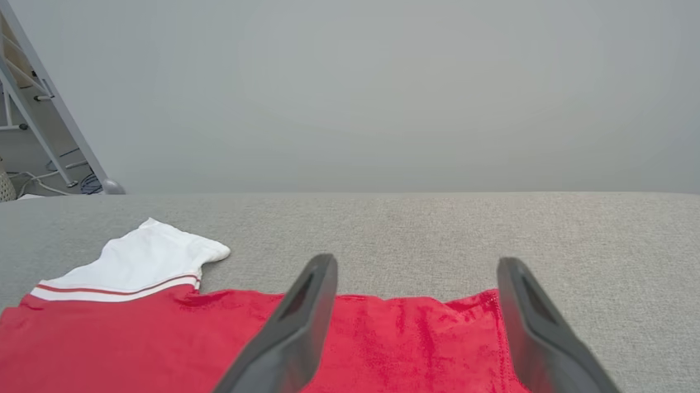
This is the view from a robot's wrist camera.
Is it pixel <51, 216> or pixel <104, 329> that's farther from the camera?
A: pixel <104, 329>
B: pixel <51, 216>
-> B: pixel <51, 216>
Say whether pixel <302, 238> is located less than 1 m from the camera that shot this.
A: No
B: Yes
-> B: Yes
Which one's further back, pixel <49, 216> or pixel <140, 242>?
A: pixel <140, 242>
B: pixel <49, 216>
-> B: pixel <49, 216>
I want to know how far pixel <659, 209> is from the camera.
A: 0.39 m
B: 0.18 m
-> A: 0.39 m
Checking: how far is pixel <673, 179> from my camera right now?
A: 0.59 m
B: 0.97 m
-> A: 0.59 m
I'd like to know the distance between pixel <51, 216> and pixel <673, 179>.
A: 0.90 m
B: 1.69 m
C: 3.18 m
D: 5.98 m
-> A: 0.90 m
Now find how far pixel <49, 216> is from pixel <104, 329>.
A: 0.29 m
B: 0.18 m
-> A: 0.29 m
